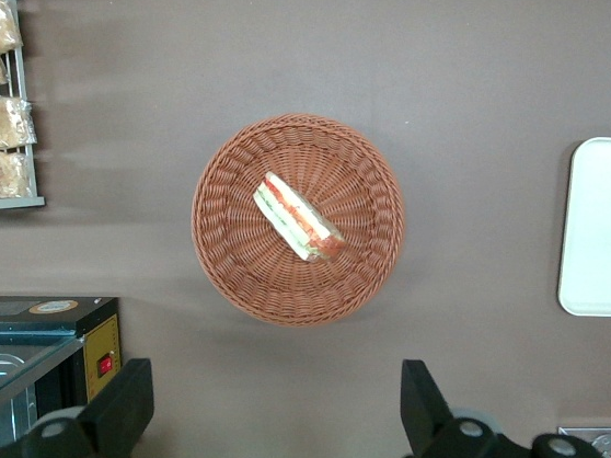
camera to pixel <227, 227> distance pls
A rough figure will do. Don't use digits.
Sixty-three centimetres.
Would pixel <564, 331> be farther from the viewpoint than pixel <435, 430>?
Yep.
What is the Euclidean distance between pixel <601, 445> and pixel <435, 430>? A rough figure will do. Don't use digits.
Seventy-five centimetres.
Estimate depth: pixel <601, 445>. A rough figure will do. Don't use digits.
Sixty-five centimetres.
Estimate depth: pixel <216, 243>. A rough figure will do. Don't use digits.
Sixty-two centimetres.
